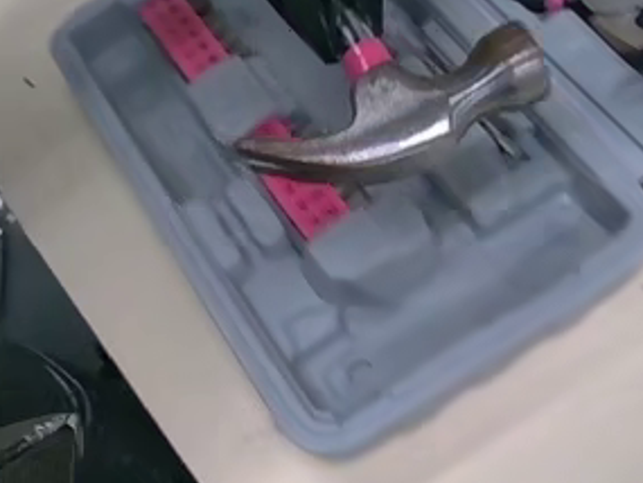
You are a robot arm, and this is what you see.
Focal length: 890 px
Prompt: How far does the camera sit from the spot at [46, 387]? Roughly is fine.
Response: 47 centimeters

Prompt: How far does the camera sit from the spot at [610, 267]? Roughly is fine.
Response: 24 centimeters

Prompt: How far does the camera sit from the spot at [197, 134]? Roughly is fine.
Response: 31 centimeters

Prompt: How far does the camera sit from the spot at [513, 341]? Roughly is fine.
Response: 24 centimeters

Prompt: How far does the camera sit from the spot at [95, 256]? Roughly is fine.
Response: 31 centimeters

